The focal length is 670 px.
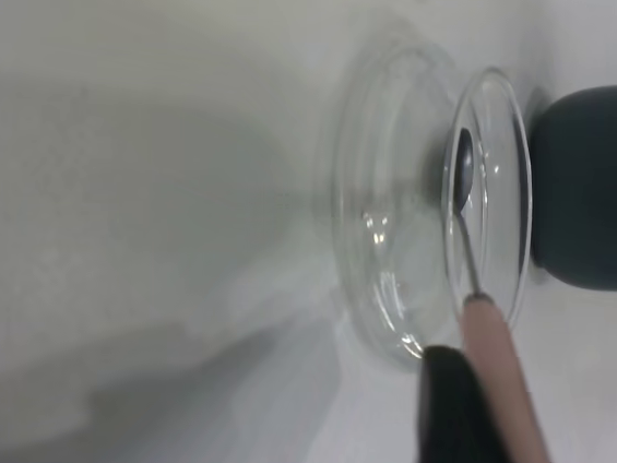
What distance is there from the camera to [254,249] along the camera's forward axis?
129mm

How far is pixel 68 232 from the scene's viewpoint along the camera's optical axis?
0.303 ft

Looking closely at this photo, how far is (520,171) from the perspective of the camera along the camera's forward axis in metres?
0.29

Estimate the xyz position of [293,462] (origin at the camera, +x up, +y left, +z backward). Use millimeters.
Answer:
(-49, 3, -141)

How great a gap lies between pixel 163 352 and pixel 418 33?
0.426 feet

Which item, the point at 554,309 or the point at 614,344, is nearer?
the point at 554,309

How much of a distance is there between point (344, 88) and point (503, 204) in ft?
0.43

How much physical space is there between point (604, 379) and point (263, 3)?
1.590 ft

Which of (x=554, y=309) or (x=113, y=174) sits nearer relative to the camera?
(x=113, y=174)

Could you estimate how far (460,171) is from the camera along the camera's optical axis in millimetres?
217

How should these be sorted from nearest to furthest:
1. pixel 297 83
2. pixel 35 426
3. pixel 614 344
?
1. pixel 35 426
2. pixel 297 83
3. pixel 614 344

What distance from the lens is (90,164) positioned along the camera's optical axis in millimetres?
96

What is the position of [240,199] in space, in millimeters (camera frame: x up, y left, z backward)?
(6, 13, -125)

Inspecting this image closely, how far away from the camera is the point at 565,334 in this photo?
1.257 feet

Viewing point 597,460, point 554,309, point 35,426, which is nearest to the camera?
point 35,426

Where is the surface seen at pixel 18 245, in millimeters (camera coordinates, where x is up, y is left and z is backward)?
(-2, 37, -86)

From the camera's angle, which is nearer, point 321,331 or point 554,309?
point 321,331

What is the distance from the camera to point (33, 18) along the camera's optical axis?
0.289 ft

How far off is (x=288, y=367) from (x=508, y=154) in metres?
0.17

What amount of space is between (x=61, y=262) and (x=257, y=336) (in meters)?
0.05

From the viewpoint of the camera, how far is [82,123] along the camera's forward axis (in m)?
0.10

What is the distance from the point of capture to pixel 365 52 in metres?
0.17
